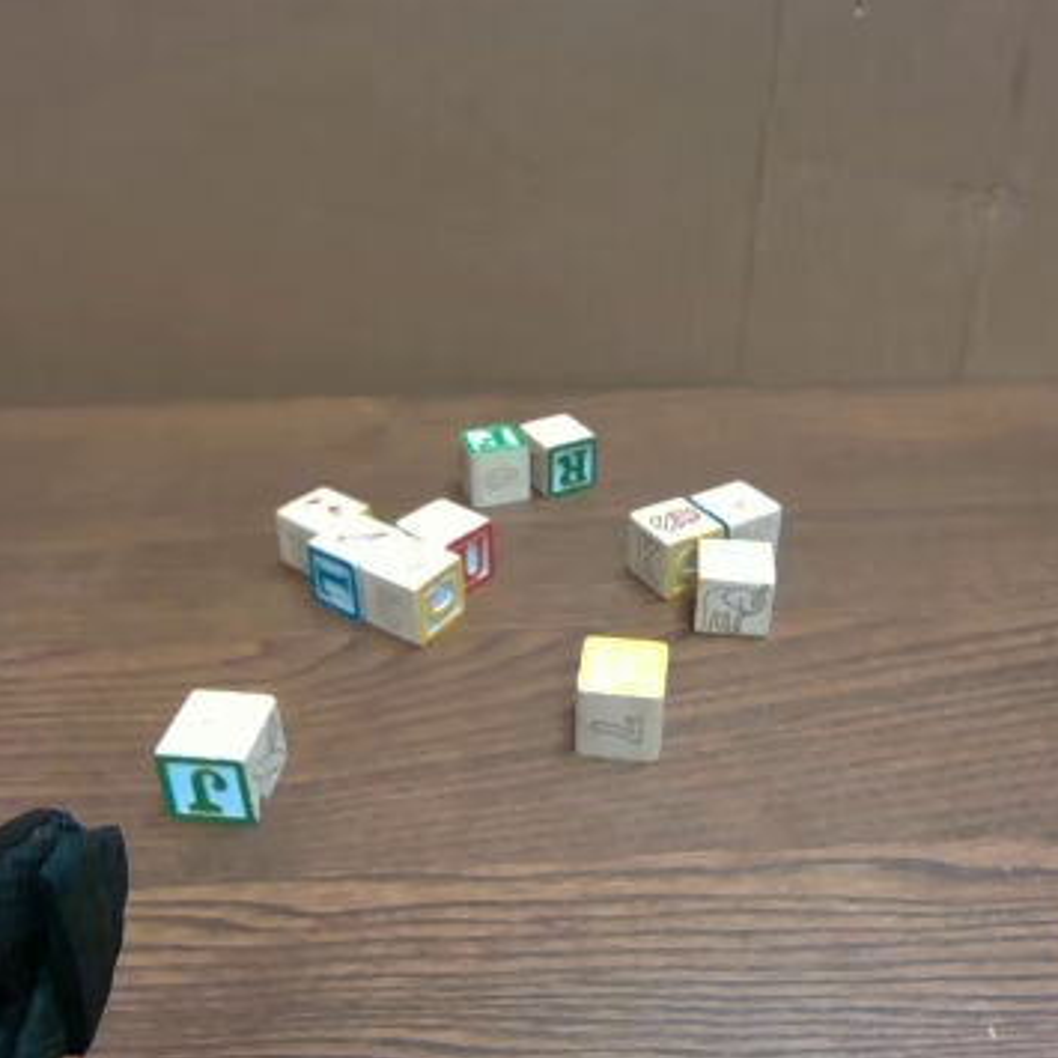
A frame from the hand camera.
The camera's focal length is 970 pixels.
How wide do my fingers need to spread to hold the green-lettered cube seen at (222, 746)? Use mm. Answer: 41 mm.
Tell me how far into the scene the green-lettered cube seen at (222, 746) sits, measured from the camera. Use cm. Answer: 30.1 cm.
